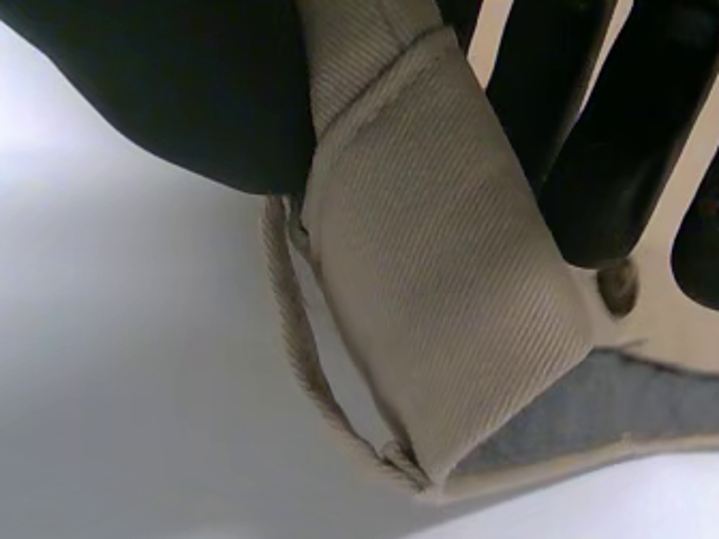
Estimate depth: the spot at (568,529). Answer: roughly 0.211 m
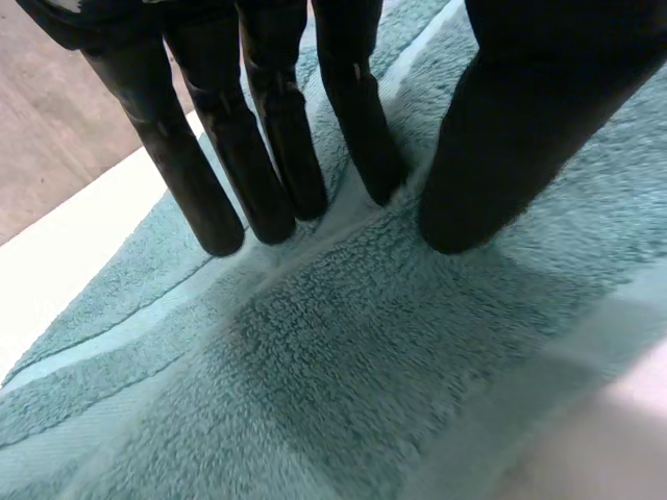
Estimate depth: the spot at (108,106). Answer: roughly 0.599 m
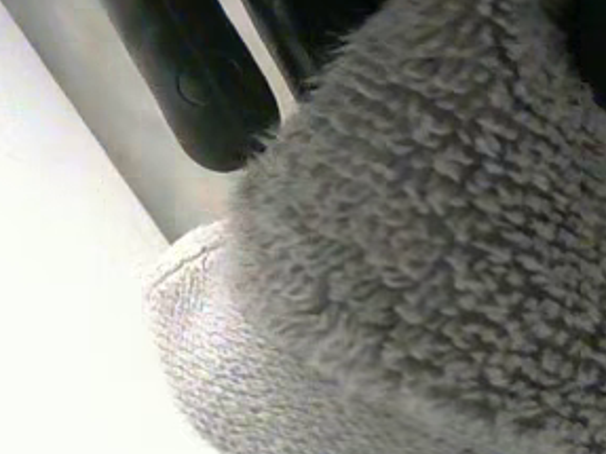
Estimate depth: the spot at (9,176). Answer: roughly 0.718 m
